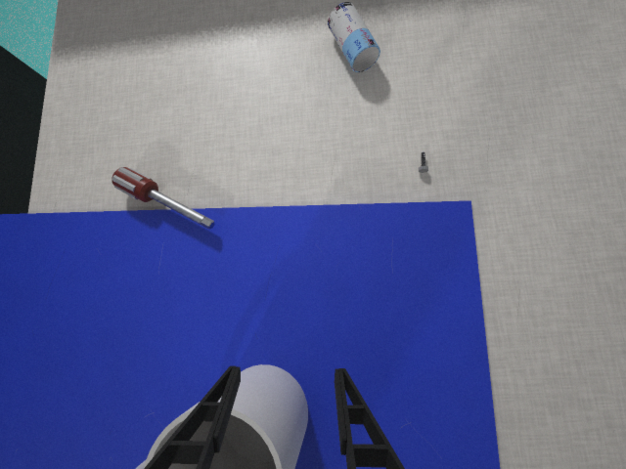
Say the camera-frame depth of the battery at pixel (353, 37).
Along the camera's viewing axis, the battery at pixel (353, 37) is 30.9 cm out.
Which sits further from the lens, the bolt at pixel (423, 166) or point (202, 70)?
When point (202, 70) and the bolt at pixel (423, 166) are compared by camera distance, the farther is point (202, 70).
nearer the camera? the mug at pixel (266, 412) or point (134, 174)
Of the mug at pixel (266, 412) and point (134, 174), the lower depth value goes to the mug at pixel (266, 412).
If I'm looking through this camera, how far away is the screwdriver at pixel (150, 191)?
The screwdriver at pixel (150, 191) sits 31.0 cm from the camera.
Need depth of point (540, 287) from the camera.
The z-distance from the camera to point (540, 287) is 27.5 cm.
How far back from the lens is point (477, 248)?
Point (477, 248) has a depth from the camera of 28.7 cm.
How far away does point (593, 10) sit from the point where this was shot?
From the lens, point (593, 10) is about 32.4 cm away.
